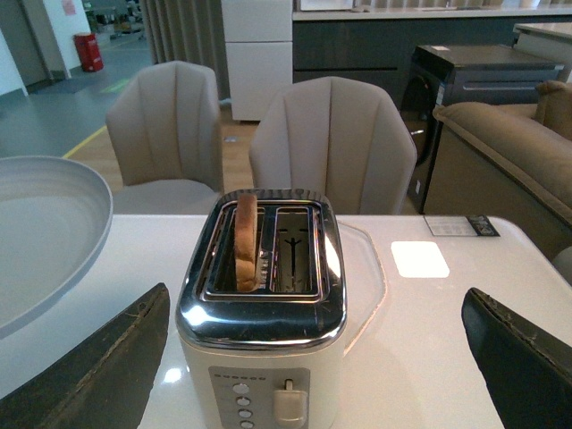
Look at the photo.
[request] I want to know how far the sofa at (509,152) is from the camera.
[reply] 1.250 metres
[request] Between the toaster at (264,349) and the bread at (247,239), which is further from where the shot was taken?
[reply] The bread
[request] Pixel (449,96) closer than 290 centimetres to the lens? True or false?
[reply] True
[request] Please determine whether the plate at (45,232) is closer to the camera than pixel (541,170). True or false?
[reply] True
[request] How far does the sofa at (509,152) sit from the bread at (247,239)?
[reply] 1.266 metres
